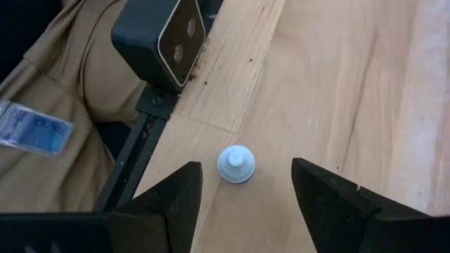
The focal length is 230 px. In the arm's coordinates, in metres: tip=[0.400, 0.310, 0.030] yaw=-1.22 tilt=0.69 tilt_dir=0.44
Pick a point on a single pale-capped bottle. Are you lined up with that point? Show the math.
Single pale-capped bottle: at (237, 165)
Spot straight below the gripper: (248, 166)
Gap right in the image ≈ -0.005 m
Gap up in the image ≈ -0.002 m
Image right, in the arm's axes = (cos(yaw), sin(yaw)) = (cos(-1.22), sin(-1.22)) = (0.344, -0.939)
Image up, in the arm's axes = (-sin(yaw), cos(yaw)) = (0.939, 0.344)
Move = gap right × image right + gap up × image up = -0.005 × (0.344, -0.939) + (-0.002) × (0.939, 0.344) = (-0.004, 0.004) m
Target = tip + move = (0.400, 0.310) + (-0.004, 0.004) = (0.396, 0.314) m
Length of the move = √((-0.004)² + 0.004²) = 0.006 m
Lined up (within 0.02 m)? 0.006 < 0.02, so yes
